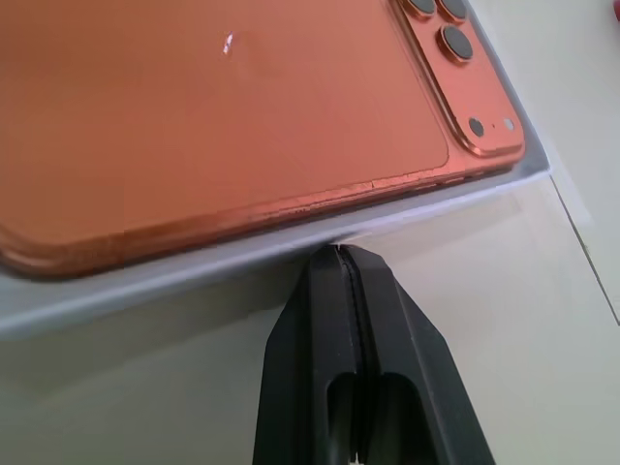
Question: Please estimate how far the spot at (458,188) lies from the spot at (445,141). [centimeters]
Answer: 1.5cm.

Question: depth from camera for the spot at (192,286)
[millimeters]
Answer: 76mm.

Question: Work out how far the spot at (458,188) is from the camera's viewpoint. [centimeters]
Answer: 11.7cm.

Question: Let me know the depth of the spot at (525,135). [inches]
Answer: 5.6in.

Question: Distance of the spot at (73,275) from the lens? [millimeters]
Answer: 63mm.

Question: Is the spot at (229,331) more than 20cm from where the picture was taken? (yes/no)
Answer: No.

